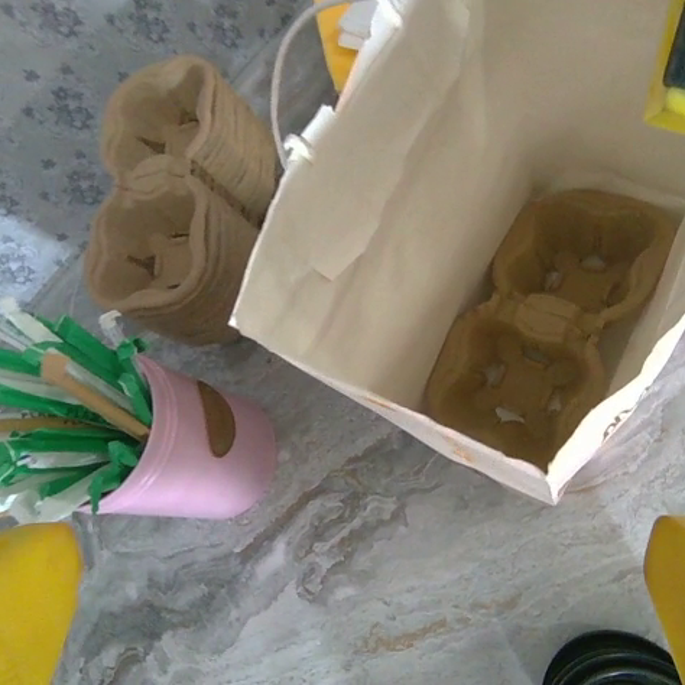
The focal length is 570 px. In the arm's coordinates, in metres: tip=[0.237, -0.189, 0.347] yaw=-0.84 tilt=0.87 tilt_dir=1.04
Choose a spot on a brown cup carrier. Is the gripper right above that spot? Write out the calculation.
Brown cup carrier: at (168, 250)
Going straight down, the gripper lands at: (531, 556)
Error right in the picture ≈ -0.246 m
Error up in the picture ≈ 0.229 m
Picture right, in the arm's axes = (cos(yaw), sin(yaw)) = (cos(-0.84), sin(-0.84)) = (0.667, -0.745)
Picture up, in the arm's axes = (-sin(yaw), cos(yaw)) = (0.745, 0.667)
Move = error right * picture right + error up * picture up = -0.246 * (0.667, -0.745) + 0.229 * (0.745, 0.667) = (0.007, 0.336) m
Target = tip + move = (0.237, -0.189) + (0.007, 0.336) = (0.244, 0.147) m
Distance to move = sqrt(0.007^2 + 0.336^2) = 0.336 m
Lined up (within 0.02 m)? 0.336 >= 0.02, so no
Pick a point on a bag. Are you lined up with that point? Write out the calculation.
Bag: at (486, 103)
Going straight down, the gripper lands at: (531, 556)
Error right in the picture ≈ 0.016 m, ignoring height (the point only appears left of the landing spot because of the viewpoint)
Error up in the picture ≈ 0.225 m
Picture right, in the arm's axes = (cos(yaw), sin(yaw)) = (cos(-0.84), sin(-0.84)) = (0.667, -0.745)
Picture up, in the arm's axes = (-sin(yaw), cos(yaw)) = (0.745, 0.667)
Move = error right * picture right + error up * picture up = 0.016 * (0.667, -0.745) + 0.225 * (0.745, 0.667) = (0.178, 0.138) m
Target = tip + move = (0.237, -0.189) + (0.178, 0.138) = (0.415, -0.051) m
Distance to move = sqrt(0.178^2 + 0.138^2) = 0.225 m
Lined up (within 0.02 m)? 0.225 >= 0.02, so no
